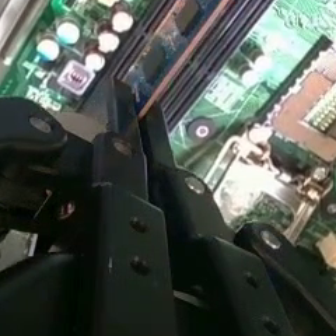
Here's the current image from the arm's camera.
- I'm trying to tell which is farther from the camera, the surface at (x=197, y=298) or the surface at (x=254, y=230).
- The surface at (x=254, y=230).
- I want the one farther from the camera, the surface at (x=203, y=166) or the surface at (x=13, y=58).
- The surface at (x=203, y=166).
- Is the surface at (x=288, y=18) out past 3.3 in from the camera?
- Yes.
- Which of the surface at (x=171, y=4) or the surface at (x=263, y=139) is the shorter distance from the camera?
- The surface at (x=171, y=4).
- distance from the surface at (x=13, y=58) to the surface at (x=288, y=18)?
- Approx. 4.1 in.
